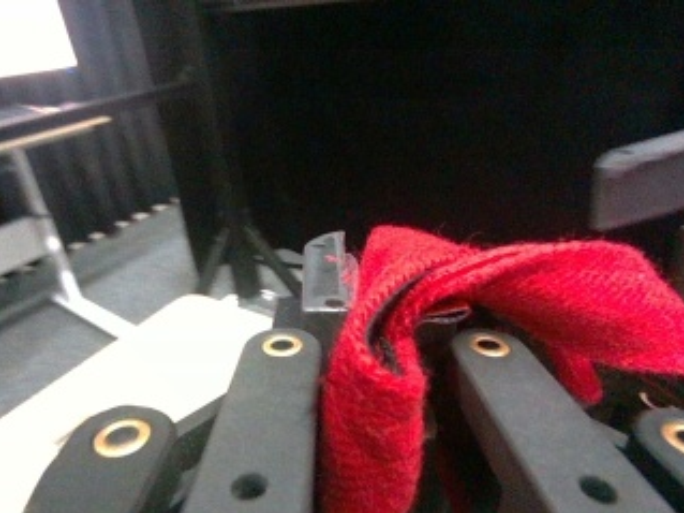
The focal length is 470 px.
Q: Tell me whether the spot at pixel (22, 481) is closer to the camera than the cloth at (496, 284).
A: No.
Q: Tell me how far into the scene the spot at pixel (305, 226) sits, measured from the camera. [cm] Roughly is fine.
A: Roughly 170 cm from the viewpoint.
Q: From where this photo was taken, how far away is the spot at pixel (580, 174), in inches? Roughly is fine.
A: 43 in or so.
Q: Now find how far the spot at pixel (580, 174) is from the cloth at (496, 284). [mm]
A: My estimate is 1154 mm.
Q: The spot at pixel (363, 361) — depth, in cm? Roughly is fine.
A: Looks like 6 cm.
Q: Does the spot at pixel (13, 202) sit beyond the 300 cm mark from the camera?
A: No.
